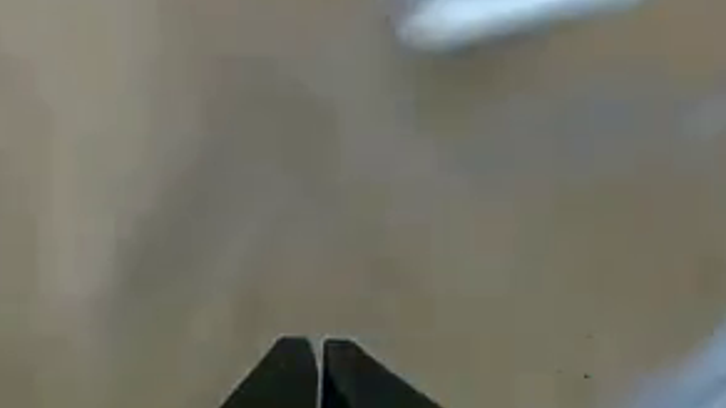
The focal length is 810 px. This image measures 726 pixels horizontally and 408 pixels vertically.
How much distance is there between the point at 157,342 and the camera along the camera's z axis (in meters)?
0.123

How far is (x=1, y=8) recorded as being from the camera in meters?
0.118

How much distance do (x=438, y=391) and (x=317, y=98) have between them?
0.172 ft

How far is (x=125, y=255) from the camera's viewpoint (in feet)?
0.400

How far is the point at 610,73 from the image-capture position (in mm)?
149

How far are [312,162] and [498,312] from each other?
1.60 inches

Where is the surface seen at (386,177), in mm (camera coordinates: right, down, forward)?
(3, -4, 135)

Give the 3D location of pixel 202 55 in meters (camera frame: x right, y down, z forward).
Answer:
(-0.026, -0.024, 0.127)

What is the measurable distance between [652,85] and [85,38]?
98mm

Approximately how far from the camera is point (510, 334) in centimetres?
14.0

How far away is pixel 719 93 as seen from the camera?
0.509ft

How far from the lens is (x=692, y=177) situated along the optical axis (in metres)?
0.153

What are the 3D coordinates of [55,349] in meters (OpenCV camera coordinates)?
(-0.047, 0.022, 0.118)

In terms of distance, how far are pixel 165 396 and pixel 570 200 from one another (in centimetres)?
7.6

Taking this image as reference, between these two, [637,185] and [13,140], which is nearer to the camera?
[13,140]

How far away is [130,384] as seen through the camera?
121 millimetres

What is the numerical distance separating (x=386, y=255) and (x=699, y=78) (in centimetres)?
6.6

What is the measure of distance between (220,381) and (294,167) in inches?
1.43

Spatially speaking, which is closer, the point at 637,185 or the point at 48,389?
the point at 48,389

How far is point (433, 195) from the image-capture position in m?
0.138
